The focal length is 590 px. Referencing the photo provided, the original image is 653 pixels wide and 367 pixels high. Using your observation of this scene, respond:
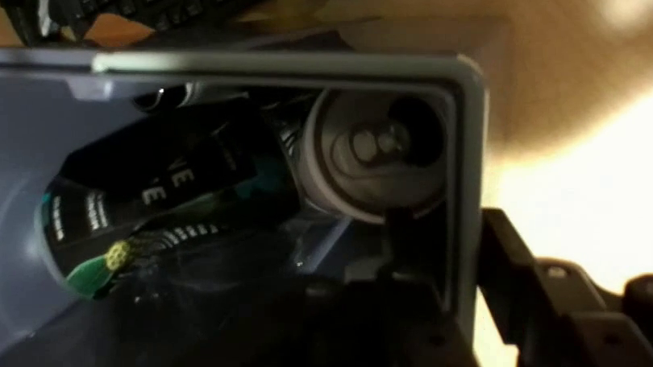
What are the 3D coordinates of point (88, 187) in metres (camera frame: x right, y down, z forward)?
(-0.100, 0.002, 0.250)

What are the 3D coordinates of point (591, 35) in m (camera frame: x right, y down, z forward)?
(0.201, -0.113, 0.448)

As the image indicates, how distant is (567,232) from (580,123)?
9.5 centimetres

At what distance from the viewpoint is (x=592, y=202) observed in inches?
19.23

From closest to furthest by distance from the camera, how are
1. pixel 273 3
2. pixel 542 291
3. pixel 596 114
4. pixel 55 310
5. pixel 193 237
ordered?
pixel 542 291, pixel 193 237, pixel 55 310, pixel 596 114, pixel 273 3

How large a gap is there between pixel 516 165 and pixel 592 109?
0.245ft

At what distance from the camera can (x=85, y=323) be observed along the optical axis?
11.42 inches

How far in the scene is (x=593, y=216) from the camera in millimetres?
492

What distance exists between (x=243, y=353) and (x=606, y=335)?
61 mm

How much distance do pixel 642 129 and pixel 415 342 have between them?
434 millimetres

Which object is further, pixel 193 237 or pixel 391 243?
pixel 193 237

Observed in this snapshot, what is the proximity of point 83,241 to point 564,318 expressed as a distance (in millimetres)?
204

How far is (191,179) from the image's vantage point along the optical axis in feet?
0.818

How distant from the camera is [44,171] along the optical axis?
276 mm

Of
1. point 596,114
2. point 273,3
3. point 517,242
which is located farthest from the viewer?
point 273,3

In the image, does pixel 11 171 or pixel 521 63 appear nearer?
pixel 11 171

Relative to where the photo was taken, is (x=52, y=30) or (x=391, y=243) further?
(x=52, y=30)

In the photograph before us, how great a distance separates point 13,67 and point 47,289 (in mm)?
151

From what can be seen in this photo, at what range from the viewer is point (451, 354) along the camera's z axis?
93 mm

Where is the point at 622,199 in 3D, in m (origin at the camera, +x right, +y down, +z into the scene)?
(0.241, 0.014, 0.479)

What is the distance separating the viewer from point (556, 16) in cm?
45.2

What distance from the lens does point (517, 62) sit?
47.3 centimetres

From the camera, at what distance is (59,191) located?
0.822 feet
